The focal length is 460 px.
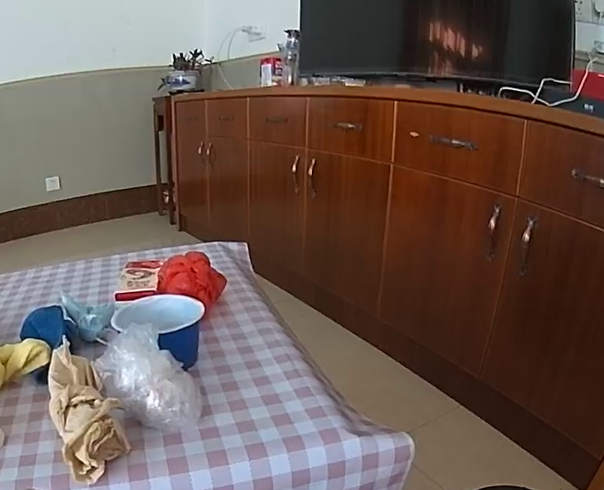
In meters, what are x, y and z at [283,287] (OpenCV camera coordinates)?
(-0.071, 0.162, 1.763)

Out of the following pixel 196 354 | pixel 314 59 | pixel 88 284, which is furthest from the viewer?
pixel 314 59

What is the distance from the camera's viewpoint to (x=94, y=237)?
2.43 metres

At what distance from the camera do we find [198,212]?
7.531 ft

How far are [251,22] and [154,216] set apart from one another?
1.37m

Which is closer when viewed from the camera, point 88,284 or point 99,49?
point 88,284

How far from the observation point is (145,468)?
0.28 meters

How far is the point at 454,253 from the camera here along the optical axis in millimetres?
1092

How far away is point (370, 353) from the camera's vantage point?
135.3 centimetres

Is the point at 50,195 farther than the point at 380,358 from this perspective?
Yes

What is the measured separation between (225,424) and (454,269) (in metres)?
0.88

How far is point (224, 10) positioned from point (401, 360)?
233.8 centimetres

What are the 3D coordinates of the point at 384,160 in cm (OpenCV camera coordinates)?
(22.6, -23.8, 124.5)

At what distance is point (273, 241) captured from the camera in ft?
5.80

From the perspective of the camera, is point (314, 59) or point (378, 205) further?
point (314, 59)

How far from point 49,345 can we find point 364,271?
107.4cm

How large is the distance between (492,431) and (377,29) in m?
1.34

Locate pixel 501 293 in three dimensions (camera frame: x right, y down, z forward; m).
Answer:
(0.458, 0.090, 0.989)

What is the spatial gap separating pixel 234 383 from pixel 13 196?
2.64 metres

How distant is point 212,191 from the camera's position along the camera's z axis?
213.0 centimetres

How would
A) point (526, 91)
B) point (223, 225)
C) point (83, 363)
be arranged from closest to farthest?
point (83, 363), point (526, 91), point (223, 225)

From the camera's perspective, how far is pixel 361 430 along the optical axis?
1.128 ft

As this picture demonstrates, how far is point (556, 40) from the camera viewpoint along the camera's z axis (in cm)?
100.9
